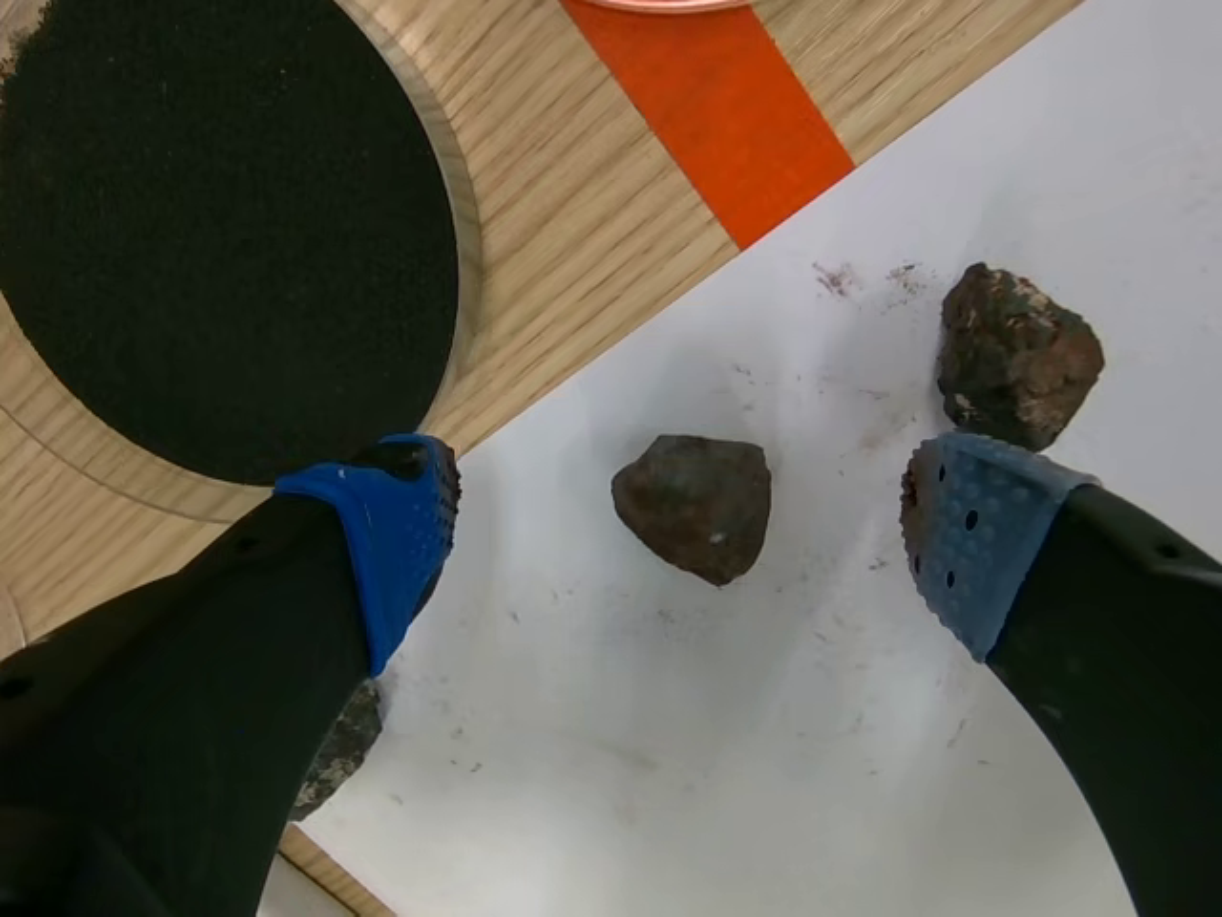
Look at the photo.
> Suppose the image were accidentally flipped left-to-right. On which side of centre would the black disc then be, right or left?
right
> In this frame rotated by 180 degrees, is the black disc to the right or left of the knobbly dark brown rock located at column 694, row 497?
right
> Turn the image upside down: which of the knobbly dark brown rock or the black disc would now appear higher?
the knobbly dark brown rock
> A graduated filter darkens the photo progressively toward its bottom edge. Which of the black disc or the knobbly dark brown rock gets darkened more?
the knobbly dark brown rock
